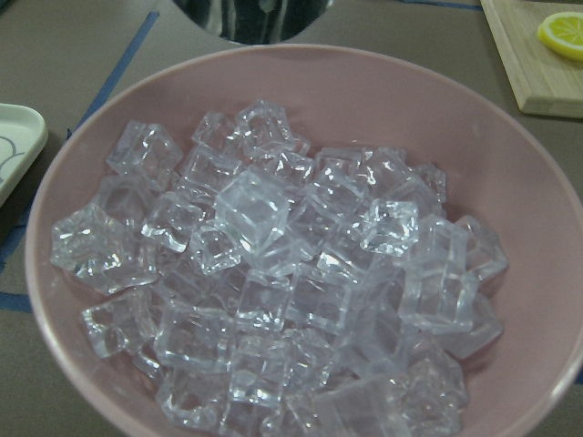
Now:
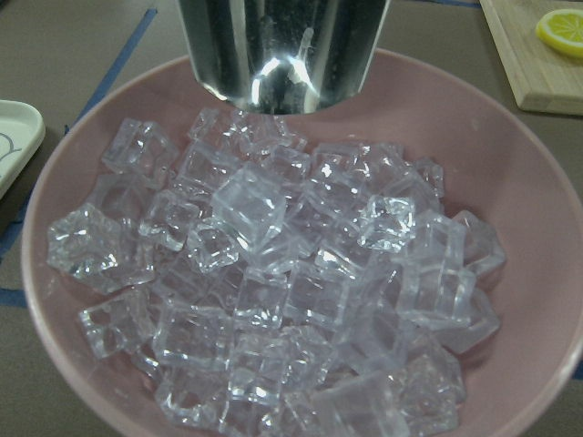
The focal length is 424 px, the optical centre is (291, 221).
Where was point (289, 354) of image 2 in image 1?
[290, 356]
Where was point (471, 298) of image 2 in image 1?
[473, 302]
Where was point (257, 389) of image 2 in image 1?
[258, 391]
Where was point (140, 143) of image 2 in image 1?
[145, 145]
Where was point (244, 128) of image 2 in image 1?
[248, 132]
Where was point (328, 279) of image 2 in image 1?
[330, 282]
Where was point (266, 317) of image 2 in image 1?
[268, 319]
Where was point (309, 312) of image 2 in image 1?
[310, 315]
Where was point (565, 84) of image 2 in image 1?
[566, 88]
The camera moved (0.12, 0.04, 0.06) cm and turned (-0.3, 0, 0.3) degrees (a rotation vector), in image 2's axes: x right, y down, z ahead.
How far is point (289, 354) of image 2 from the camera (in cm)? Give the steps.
Match in image 1: (290, 356)
Lens distortion: small
Corrected for the turn = (290, 356) rotated by (0.3, 0, -0.3) degrees = (291, 354)
Parallax in x = 291 - 289 = 2 px, too small to triangulate
Estimated depth ≈ 16.6 cm
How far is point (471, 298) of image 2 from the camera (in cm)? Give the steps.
Match in image 1: (473, 302)
Lens distortion: small
Corrected for the turn = (473, 302) rotated by (0.3, 0, -0.3) degrees = (473, 299)
Parallax in x = 473 - 471 = 2 px, too small to triangulate
Estimated depth ≈ 17.6 cm
